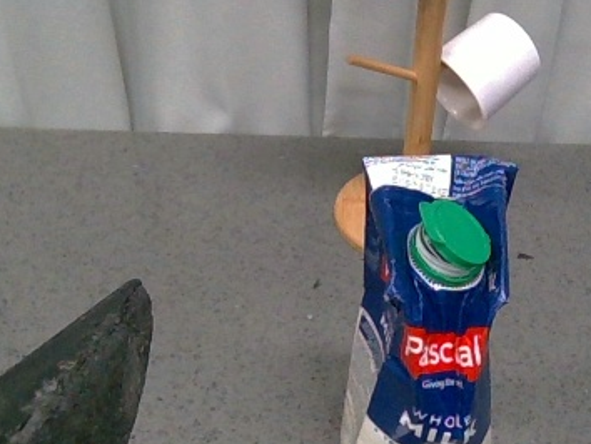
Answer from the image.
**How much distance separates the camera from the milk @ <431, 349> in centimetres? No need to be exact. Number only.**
25

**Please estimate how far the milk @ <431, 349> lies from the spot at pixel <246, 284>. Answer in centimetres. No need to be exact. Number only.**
28

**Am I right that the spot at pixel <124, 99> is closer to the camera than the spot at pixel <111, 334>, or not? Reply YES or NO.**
NO.

